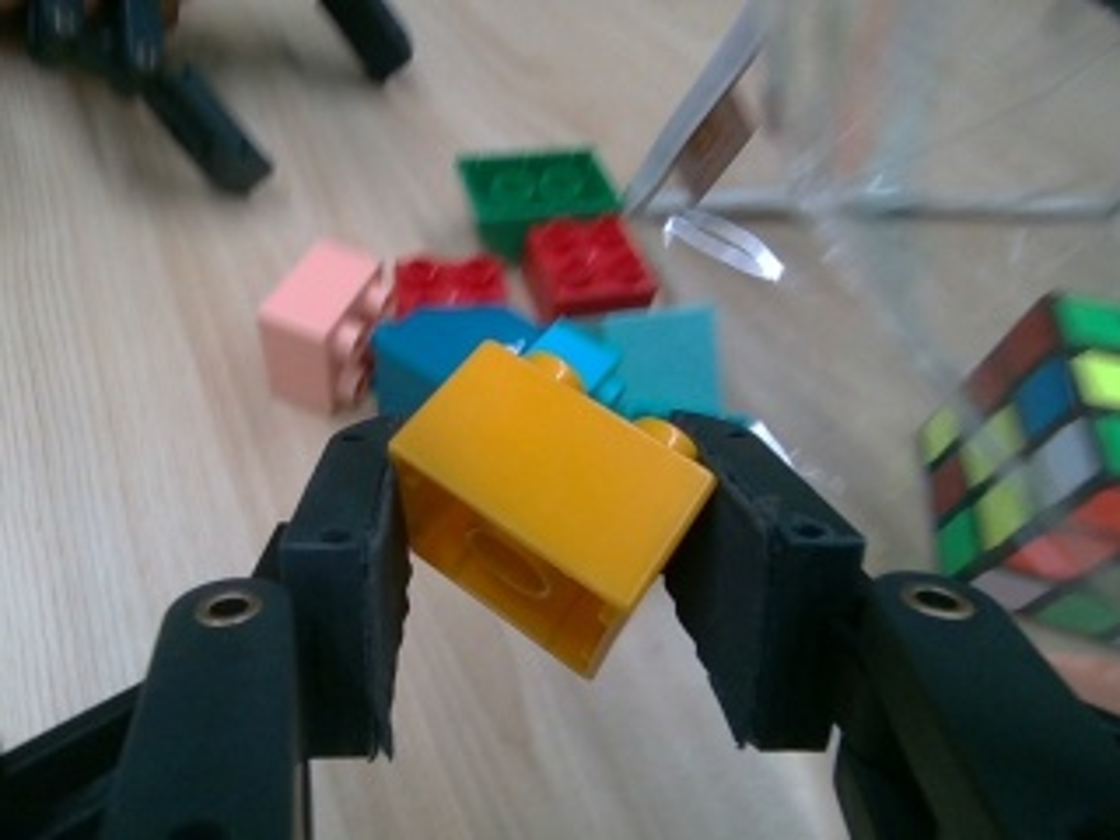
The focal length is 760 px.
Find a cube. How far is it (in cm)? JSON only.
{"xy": [1072, 446], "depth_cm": 15.5}
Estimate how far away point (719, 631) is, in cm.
8.2
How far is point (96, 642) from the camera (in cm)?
16.4
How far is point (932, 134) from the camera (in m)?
0.33
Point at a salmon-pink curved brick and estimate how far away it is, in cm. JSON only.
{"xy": [323, 309], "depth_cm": 18.7}
